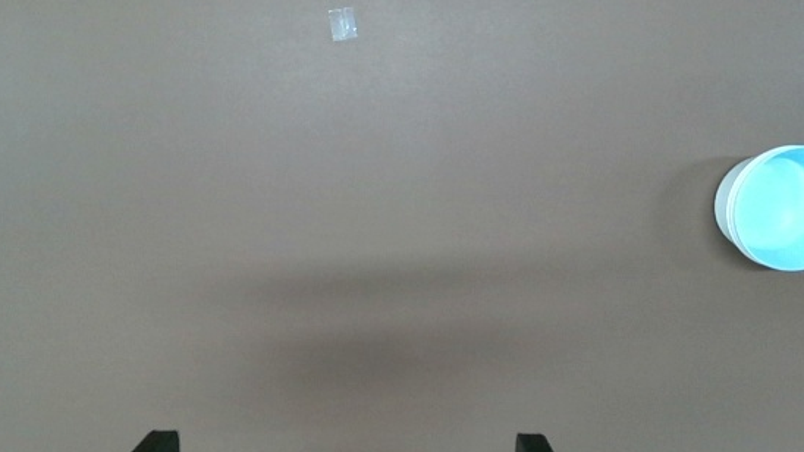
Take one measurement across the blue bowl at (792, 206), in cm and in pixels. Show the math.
Actual span ≈ 11.5 cm
Edge pixels: (781, 147), (781, 270)
Span in pixels = 270 − 147 = 123 px
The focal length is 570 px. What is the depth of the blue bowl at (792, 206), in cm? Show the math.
Distance from the camera = focal length × actual span / span in pixels = 570 × 11.5 / 123 = 53.3 cm
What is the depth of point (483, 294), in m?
0.582
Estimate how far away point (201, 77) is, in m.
0.560
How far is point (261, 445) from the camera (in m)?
0.613
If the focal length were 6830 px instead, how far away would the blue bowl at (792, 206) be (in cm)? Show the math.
Distance from the camera = focal length × actual span / span in pixels = 6830 × 11.5 / 123 = 638.6 cm
